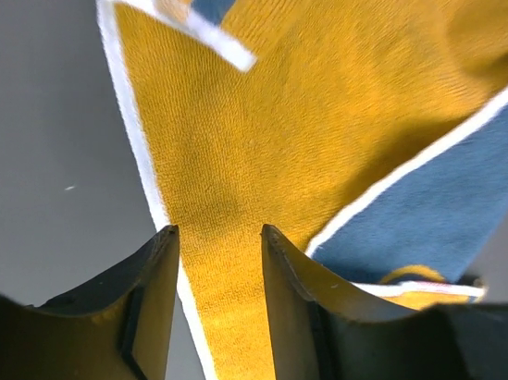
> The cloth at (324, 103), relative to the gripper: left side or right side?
right
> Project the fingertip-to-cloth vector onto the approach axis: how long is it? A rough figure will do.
about 47 mm
